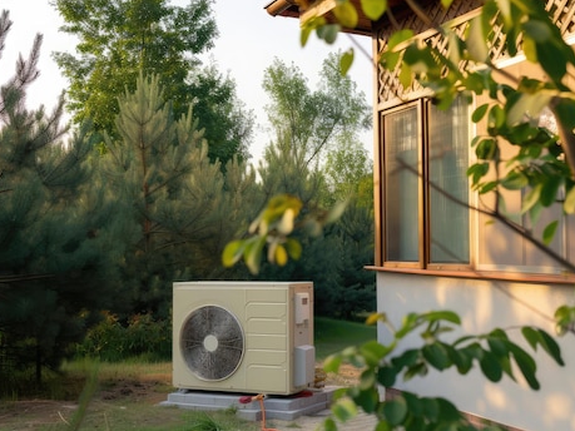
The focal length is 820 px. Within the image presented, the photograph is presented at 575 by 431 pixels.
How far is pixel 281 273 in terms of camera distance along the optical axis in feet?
50.7

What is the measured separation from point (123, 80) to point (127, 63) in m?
0.93

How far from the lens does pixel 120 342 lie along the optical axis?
12.9 m

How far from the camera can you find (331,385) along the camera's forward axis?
31.0 ft

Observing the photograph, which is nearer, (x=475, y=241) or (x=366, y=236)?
(x=475, y=241)

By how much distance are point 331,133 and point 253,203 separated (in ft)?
80.8

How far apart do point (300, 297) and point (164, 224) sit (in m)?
5.81

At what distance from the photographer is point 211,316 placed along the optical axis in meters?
8.34

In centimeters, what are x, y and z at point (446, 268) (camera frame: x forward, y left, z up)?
(660, -129, -43)

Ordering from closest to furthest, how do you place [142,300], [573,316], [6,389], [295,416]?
[573,316]
[295,416]
[6,389]
[142,300]

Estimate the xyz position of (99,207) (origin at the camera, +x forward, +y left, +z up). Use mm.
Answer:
(10144, 2307, 100)

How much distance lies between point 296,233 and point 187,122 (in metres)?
2.76

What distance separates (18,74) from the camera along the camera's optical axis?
349 inches

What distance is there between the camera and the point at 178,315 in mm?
8513

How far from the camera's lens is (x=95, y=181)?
10562 mm

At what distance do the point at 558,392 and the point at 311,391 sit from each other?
3285 mm

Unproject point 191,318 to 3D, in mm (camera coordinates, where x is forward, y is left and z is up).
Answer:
(8453, 990, -1062)

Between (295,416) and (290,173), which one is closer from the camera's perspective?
(295,416)

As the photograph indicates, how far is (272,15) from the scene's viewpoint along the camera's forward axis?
315 inches

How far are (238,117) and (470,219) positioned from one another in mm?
28288

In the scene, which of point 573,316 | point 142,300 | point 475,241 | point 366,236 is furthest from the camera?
point 366,236

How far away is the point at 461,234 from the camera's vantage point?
6498 millimetres

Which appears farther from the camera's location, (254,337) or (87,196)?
(87,196)
